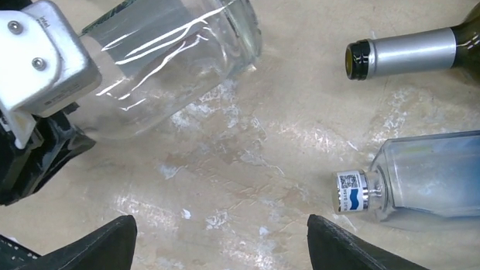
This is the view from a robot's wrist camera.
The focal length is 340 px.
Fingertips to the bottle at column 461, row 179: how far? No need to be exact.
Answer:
18 cm
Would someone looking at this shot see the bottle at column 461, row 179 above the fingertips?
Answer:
yes
